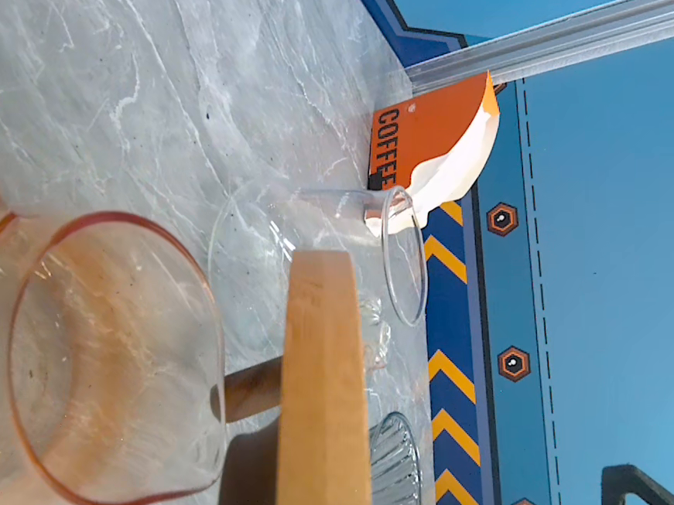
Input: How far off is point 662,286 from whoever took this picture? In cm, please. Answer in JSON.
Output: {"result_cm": 67.9}
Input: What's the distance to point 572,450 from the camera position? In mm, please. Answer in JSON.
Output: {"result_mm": 688}
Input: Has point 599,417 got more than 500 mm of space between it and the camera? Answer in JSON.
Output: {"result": true}
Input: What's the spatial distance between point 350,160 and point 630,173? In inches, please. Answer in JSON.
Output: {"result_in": 16.4}
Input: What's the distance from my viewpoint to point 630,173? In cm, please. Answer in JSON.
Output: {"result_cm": 71.8}
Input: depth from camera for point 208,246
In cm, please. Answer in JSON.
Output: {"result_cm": 31.1}
